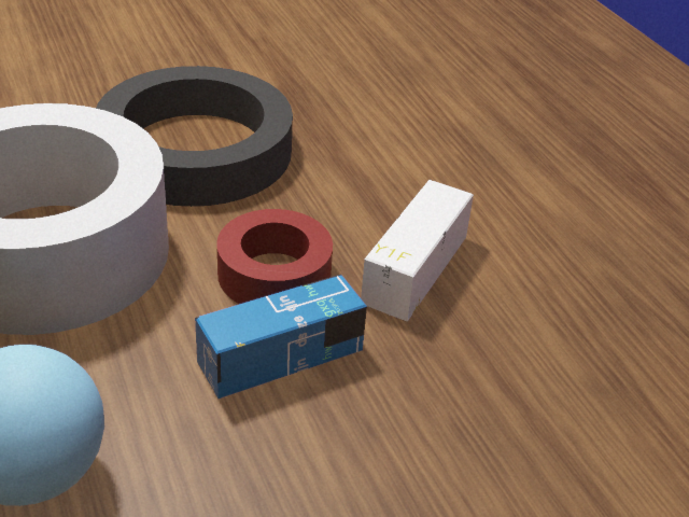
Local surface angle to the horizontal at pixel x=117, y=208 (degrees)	0
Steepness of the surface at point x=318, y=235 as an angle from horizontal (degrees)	0
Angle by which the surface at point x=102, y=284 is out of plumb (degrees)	0
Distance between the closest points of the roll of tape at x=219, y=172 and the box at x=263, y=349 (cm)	10
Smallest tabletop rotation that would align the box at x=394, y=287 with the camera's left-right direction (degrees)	63
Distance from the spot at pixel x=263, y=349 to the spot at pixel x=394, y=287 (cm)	7
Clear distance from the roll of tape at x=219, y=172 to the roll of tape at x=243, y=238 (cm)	4
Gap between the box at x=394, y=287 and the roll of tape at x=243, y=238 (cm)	2
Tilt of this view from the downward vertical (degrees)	51
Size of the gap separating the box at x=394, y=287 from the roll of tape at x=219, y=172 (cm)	8
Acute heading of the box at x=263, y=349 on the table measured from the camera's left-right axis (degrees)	28
